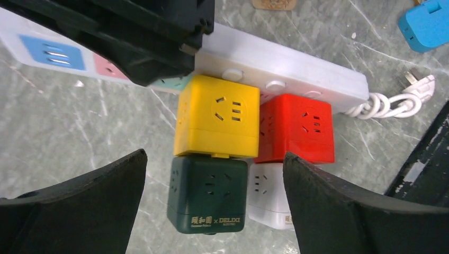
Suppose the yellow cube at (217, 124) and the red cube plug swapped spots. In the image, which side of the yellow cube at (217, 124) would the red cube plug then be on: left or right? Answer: Left.
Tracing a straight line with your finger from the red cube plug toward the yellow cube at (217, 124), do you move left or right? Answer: Left.
